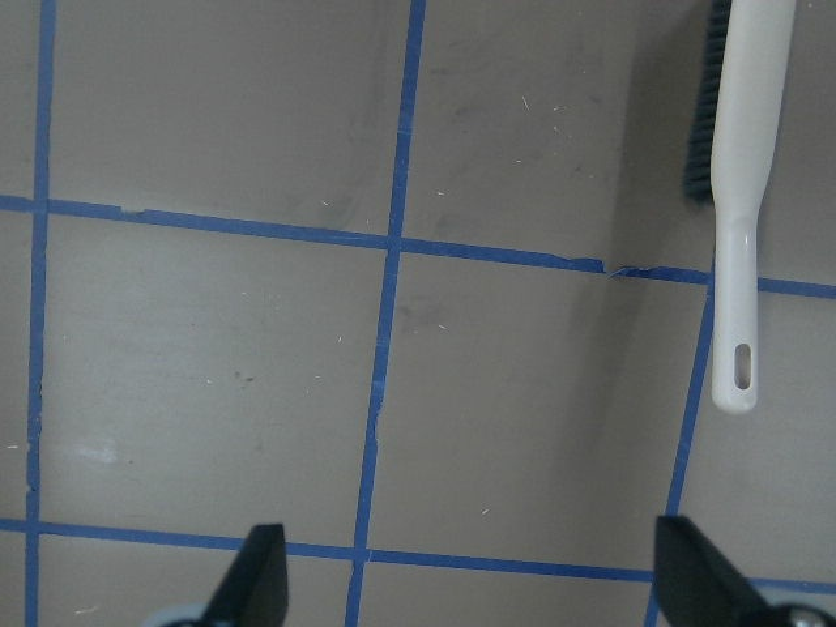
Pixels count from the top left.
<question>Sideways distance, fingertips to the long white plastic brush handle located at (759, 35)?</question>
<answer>Right: 190 millimetres</answer>
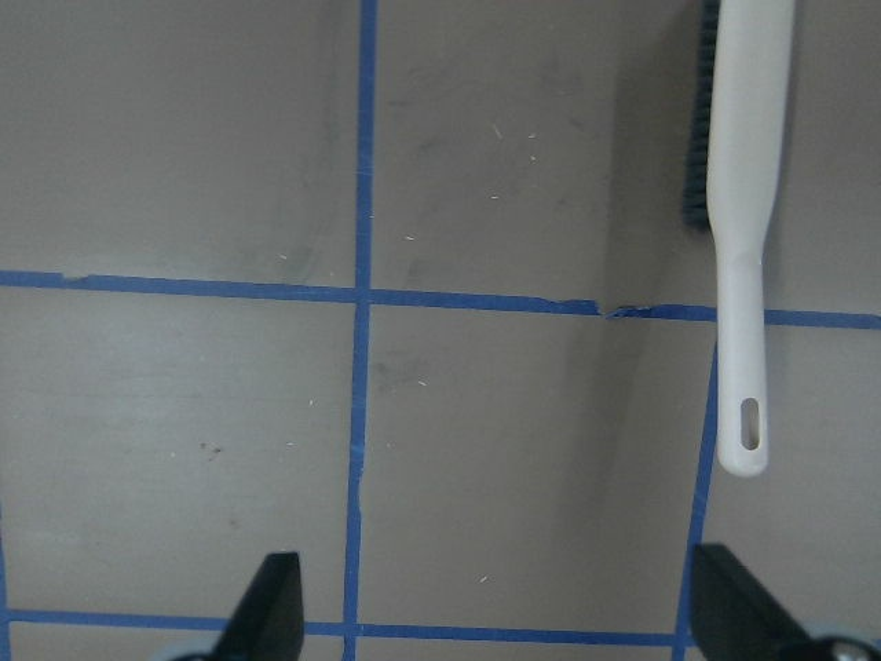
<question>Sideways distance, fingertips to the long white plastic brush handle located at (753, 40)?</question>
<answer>Right: 148 millimetres</answer>
